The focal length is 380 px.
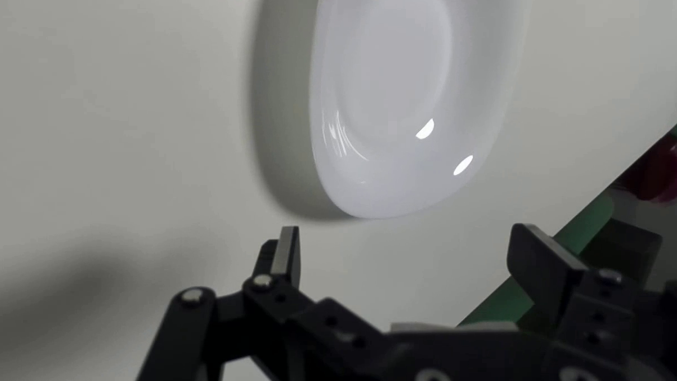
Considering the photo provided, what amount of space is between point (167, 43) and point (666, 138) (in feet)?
6.900

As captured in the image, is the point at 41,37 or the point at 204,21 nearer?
the point at 41,37

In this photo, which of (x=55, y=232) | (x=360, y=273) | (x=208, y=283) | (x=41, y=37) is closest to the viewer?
(x=41, y=37)

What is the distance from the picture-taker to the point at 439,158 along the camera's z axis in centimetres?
32.9

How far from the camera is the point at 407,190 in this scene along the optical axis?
0.309 metres

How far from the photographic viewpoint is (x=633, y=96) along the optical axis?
0.633 m

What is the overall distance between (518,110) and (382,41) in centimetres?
22.6

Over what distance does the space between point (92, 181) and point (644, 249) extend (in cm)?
226.3

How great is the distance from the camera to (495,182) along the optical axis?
447 mm

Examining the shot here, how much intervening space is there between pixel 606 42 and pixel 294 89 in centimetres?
47.0

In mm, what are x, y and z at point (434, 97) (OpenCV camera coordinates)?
(81, -78, 324)

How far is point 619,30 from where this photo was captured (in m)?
0.511

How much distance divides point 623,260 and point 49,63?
7.627 ft

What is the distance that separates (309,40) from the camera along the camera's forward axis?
23.6cm

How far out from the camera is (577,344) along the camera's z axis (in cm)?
8.2

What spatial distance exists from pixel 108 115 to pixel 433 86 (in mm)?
239

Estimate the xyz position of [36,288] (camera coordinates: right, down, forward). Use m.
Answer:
(-0.151, 0.049, 0.188)

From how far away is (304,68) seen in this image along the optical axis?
0.789 feet

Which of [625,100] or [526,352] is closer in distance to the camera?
[526,352]

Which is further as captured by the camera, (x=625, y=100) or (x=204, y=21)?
(x=625, y=100)

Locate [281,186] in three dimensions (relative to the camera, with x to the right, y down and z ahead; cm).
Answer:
(-3.9, -0.3, 26.1)

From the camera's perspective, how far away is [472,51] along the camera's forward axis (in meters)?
0.316

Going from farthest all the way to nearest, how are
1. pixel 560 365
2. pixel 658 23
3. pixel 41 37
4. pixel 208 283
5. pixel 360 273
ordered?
pixel 658 23, pixel 360 273, pixel 208 283, pixel 41 37, pixel 560 365
